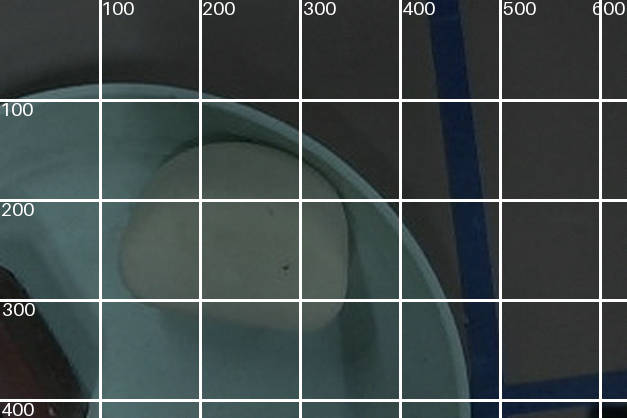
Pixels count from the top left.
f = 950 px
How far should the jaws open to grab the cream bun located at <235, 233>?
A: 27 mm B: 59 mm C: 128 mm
B
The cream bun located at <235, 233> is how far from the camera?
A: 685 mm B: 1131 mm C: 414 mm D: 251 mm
D
